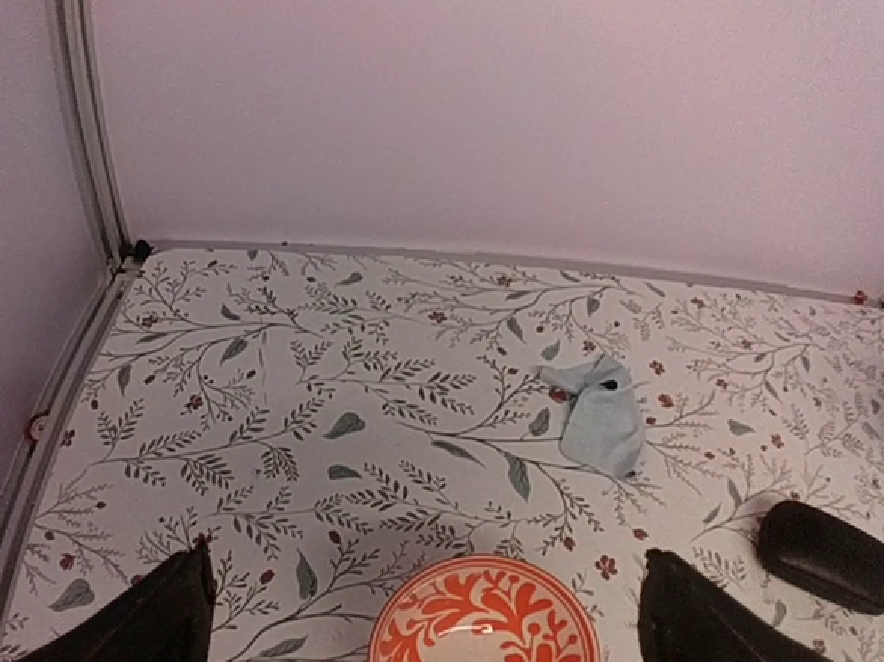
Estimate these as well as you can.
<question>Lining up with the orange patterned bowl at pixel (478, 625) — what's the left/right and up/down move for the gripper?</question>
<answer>Just 3.1 cm to the right and 17.5 cm down.</answer>
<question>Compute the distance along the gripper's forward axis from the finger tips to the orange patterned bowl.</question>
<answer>9.8 cm.</answer>
